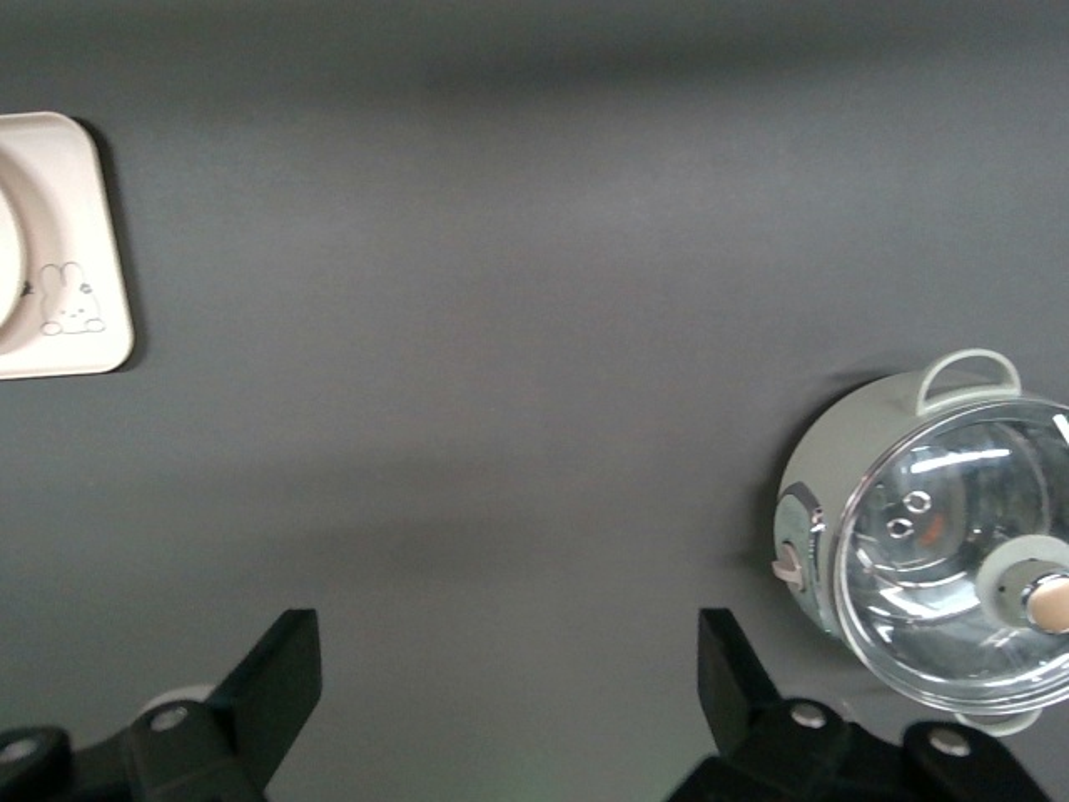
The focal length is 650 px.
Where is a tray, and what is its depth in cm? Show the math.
Pixel: (75, 251)
Opposite edges: (67, 117), (67, 375)
Span in pixels = 375 - 117 = 258 px
Physical span ≈ 22.2 cm
Depth = focal length * physical span / span in pixels = 650 * 22.2 / 258 = 55.9 cm
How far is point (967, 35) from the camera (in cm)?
51.0
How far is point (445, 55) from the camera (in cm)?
52.6
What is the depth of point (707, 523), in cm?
60.0
